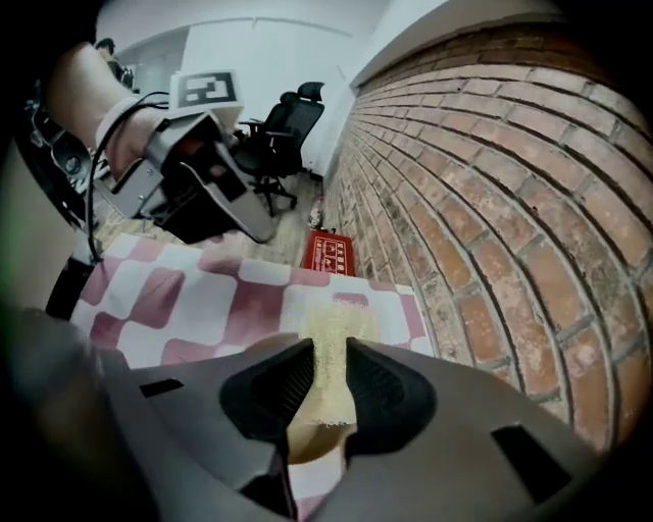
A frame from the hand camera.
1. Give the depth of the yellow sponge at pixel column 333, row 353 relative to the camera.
0.108 metres
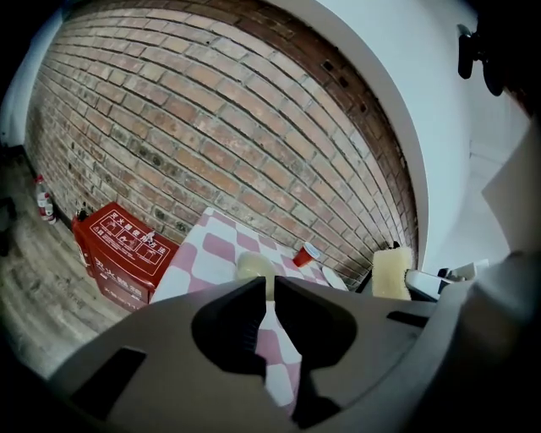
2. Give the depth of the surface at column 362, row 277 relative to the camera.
0.872 metres
